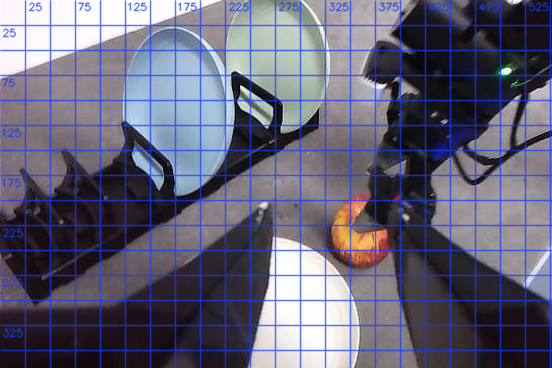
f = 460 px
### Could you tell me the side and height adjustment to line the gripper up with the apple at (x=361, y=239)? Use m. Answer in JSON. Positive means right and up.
{"right_m": 0.031, "up_m": -0.207}

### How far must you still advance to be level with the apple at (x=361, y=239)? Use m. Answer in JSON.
{"result_m": 0.292}

